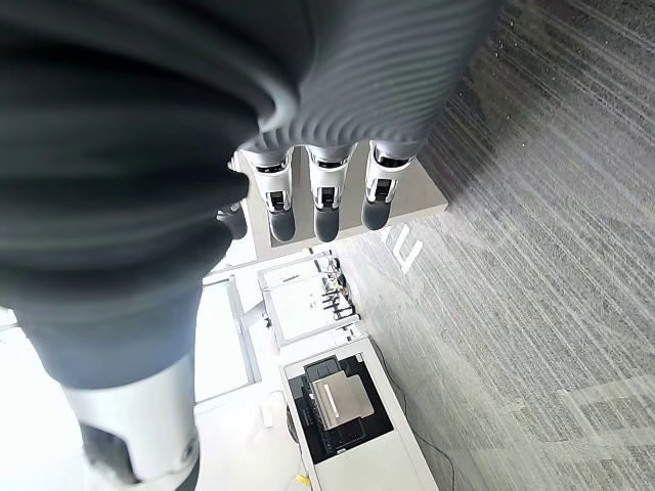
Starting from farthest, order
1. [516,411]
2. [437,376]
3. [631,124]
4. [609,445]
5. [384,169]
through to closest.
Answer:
[437,376], [516,411], [609,445], [631,124], [384,169]

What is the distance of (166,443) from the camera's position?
0.221 ft

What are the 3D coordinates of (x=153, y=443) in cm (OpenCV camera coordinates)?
(-3.2, 3.7, 6.5)

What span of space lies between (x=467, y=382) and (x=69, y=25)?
5.439 feet

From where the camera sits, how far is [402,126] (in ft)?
0.271

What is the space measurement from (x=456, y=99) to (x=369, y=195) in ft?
3.880

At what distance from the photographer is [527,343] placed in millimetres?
1050

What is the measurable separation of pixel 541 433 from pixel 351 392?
1075 mm

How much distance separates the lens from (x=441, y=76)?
69 millimetres

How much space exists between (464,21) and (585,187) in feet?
3.141

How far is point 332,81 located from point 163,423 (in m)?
0.077

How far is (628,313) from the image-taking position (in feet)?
2.437

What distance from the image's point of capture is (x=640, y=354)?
0.733 meters

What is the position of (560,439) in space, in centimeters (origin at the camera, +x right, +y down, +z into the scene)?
(76.8, 55.0, 100.0)

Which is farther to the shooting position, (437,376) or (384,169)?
(437,376)

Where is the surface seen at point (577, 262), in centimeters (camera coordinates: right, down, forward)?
(68.4, 0.2, 83.6)

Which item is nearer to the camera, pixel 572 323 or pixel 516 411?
pixel 572 323

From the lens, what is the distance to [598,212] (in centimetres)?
76.1

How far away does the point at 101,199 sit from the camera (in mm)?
45

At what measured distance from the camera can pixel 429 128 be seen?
92mm

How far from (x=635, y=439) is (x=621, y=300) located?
1.160ft

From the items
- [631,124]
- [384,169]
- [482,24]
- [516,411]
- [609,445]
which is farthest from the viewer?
[516,411]

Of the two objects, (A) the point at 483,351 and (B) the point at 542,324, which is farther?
(A) the point at 483,351
